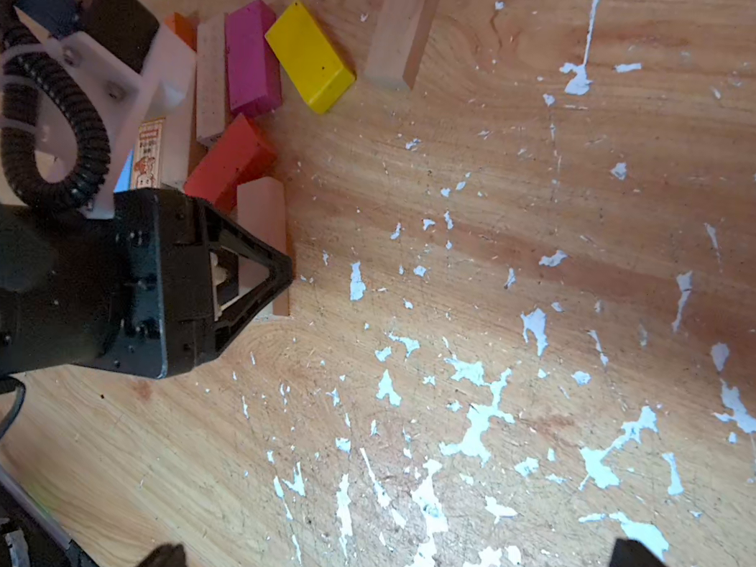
Prompt: Now find how far the red block at x=239, y=159 is from the magenta block at x=254, y=69.
Response: 53 mm

Prompt: will need to grip the yellow block at x=321, y=75, how wide is it
Response: 30 mm

